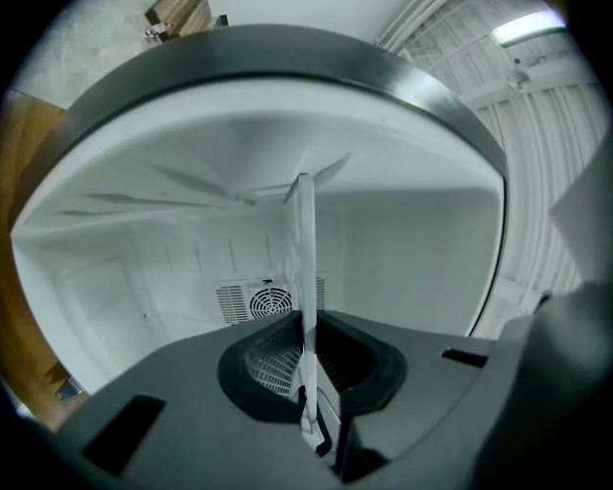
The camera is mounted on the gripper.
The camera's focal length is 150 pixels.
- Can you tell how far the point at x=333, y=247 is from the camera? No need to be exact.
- Around 26 centimeters.
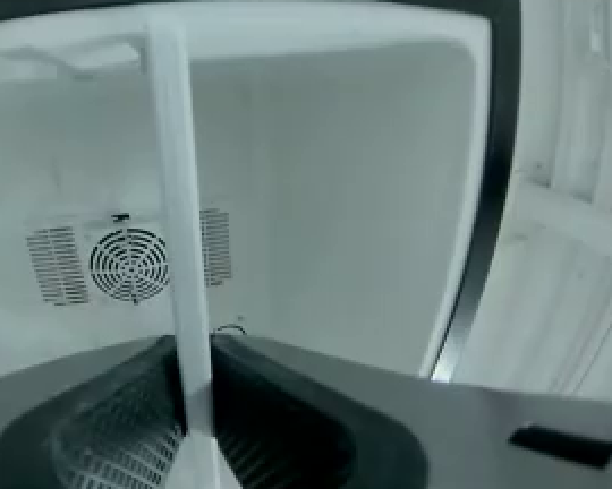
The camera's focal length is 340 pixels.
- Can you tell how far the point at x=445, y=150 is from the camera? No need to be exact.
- Around 14 centimeters.
